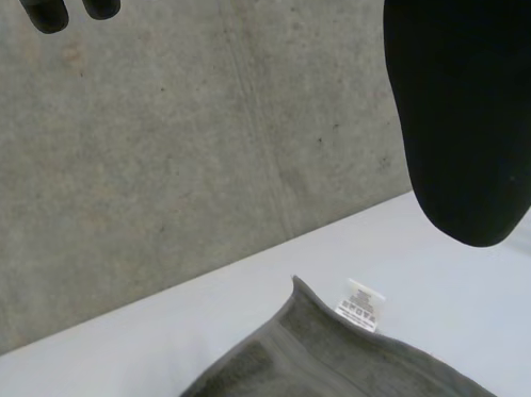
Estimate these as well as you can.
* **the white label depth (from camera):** 51.8 centimetres
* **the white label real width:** 4.8 centimetres
